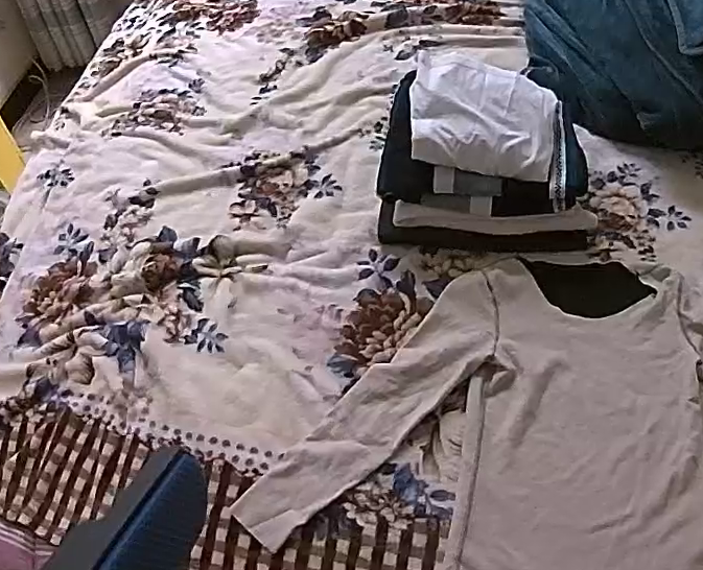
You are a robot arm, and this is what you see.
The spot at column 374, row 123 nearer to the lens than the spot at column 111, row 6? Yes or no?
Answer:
yes
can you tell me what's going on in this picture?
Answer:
a light beige long-sleeved top is laid out on a floral blanket next to a stack of folded clothes, with part of a dark gripper showing at the bottom left.
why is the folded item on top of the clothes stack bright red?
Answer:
it's not red, the item on top of the stack is white.
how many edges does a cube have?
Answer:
a cube has 12 edges.
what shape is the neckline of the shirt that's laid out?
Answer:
rounded scoop
